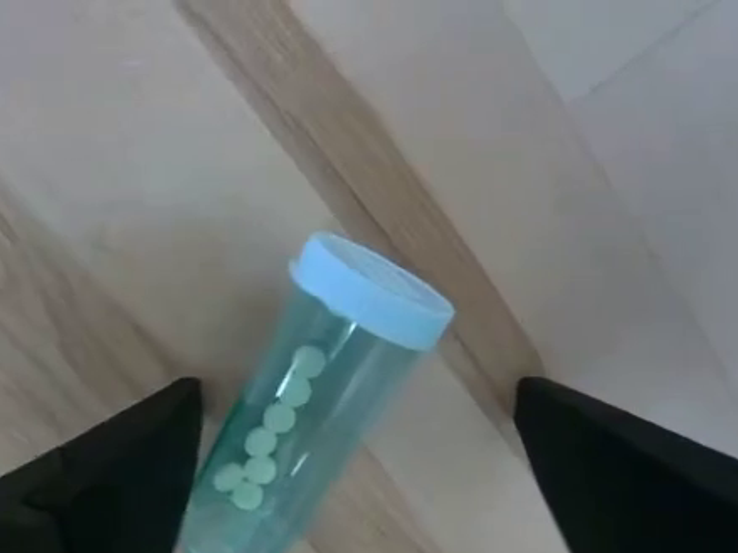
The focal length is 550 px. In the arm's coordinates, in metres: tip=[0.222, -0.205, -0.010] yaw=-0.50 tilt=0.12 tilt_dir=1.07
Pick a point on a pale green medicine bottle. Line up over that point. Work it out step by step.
Pale green medicine bottle: pixel (367, 316)
Where the gripper would land: (362, 402)
Error right in the image: about -0.001 m
Error up in the image: about 0.022 m
Image right, in the arm's axes = (cos(yaw), sin(yaw)) = (cos(-0.50), sin(-0.50)) = (0.878, -0.479)
Image up, in the arm's axes = (-sin(yaw), cos(yaw)) = (0.479, 0.878)
Move = error right * image right + error up * image up = -0.001 * (0.878, -0.479) + 0.022 * (0.479, 0.878) = (0.010, 0.020) m
New position = tip + move = (0.222, -0.205) + (0.010, 0.020) = (0.232, -0.185) m
Distance to move = sqrt(0.010^2 + 0.020^2) = 0.022 m
Lined up before the move (within 0.02 m)? 0.022 >= 0.02, so no
